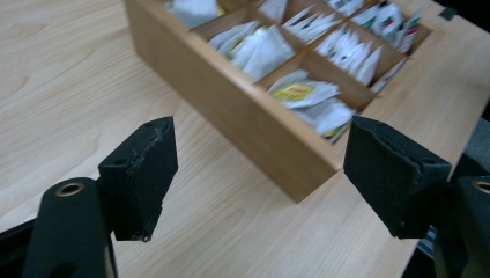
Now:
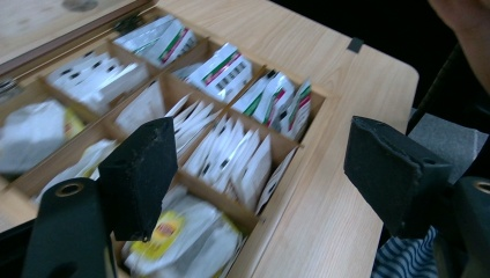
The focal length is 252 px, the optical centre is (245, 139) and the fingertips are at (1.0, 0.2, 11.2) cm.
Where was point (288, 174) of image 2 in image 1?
[401, 72]
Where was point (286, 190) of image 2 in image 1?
[398, 83]
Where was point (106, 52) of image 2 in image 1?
out of view
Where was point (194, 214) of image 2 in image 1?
[319, 86]
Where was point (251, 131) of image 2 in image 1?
[364, 42]
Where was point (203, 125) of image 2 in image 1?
[328, 27]
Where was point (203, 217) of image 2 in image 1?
[327, 88]
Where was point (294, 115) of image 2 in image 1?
[401, 39]
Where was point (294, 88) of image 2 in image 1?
[402, 20]
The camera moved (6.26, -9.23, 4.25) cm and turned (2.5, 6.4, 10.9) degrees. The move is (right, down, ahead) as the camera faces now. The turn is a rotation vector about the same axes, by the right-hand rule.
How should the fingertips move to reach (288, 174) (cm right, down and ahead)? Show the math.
Match in image 1: (401, 72)
Lens distortion: small
With the camera's turn undone = (401, 72) rotated by (-2.5, -6.4, -10.9) degrees = (350, 63)
Parallax in y = 63 − 174 = -111 px
Pixels from centre = 63 − 139 = -76 px
Depth = (focal length × move down − pixels from centre × move ahead) ÷ parallax = (252 × (-9.23) − (-76) × 4.25) ÷ (-111) = (-2325.96 − (-323)) ÷ (-111) = -2002.96 ÷ (-111) = 18.0 cm
Right of the camera = (x − centre x) × depth ÷ focal length = (288 − 245) × 18.0 ÷ 252 = 3.1 cm
Down from the camera = (y − centre y) × depth ÷ focal length = (174 − 139) × 18.0 ÷ 252 = 2.5 cm
Offset = (right, down, depth) − fingertips = (3.1, 2.5, 18.0) − (1.0, 0.2, 11.2) = (2.1, 2.3, 6.8) cm
Between the fingers? no
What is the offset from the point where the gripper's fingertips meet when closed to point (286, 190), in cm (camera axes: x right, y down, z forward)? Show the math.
Match in image 1: (398, 83)
Lens distortion: small
With the camera's turn undone = (398, 83) rotated by (-2.5, -6.4, -10.9) degrees = (349, 74)
Parallax in y = 74 − 190 = -116 px
Pixels from centre = 74 − 139 = -65 px
Depth = (focal length × move down − pixels from centre × move ahead) ÷ parallax = (252 × (-9.23) − (-65) × 4.25) ÷ (-116) = (-2325.96 − (-276.25)) ÷ (-116) = -2049.71 ÷ (-116) = 17.7 cm
Right of the camera = (x − centre x) × depth ÷ focal length = (286 − 245) × 17.7 ÷ 252 = 2.9 cm
Down from the camera = (y − centre y) × depth ÷ focal length = (190 − 139) × 17.7 ÷ 252 = 3.6 cm
Offset = (right, down, depth) − fingertips = (2.9, 3.6, 17.7) − (1.0, 0.2, 11.2) = (1.9, 3.4, 6.5) cm
Between the fingers? no
